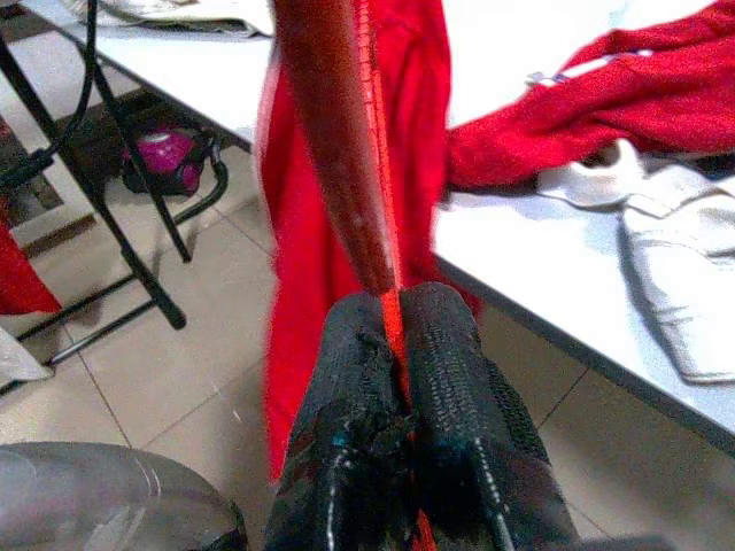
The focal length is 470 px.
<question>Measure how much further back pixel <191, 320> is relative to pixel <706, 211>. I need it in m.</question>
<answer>0.828m</answer>
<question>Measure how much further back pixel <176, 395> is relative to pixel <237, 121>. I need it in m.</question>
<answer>0.568m</answer>
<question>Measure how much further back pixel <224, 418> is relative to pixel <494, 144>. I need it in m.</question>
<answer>0.652m</answer>
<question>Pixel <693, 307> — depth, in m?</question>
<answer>0.219m</answer>
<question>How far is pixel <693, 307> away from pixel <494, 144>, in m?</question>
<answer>0.137m</answer>
